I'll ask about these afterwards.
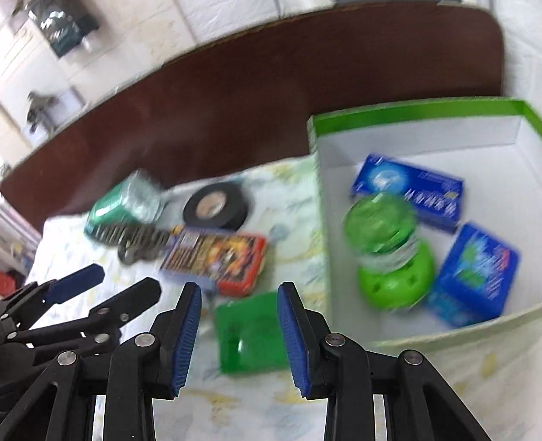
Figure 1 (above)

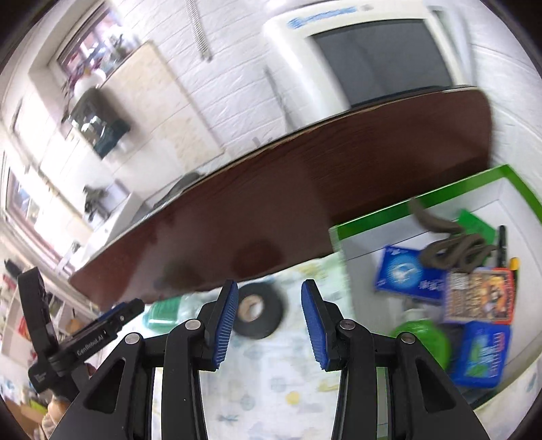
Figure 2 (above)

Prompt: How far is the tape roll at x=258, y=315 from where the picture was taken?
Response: 242mm.

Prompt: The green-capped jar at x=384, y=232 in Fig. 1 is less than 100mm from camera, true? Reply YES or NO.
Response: NO.

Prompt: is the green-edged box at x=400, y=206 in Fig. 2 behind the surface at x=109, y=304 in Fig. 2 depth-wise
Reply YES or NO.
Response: NO.

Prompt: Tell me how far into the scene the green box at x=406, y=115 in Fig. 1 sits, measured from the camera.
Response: 225mm.

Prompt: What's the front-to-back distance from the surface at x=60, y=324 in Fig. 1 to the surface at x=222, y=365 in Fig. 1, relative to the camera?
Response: 70mm.

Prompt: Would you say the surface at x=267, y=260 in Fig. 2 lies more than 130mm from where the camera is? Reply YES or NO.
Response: YES.

